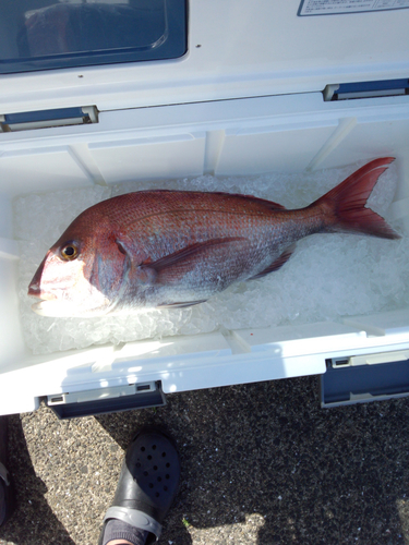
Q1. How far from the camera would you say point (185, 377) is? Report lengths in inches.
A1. approximately 20.5 inches

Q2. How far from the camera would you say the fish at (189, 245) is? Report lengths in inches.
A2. approximately 23.5 inches

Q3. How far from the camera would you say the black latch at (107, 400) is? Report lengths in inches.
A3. approximately 24.7 inches

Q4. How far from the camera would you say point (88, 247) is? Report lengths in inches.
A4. approximately 21.9 inches

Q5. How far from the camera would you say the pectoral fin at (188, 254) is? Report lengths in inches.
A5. approximately 23.2 inches

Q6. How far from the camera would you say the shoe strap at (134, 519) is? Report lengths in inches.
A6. approximately 29.8 inches

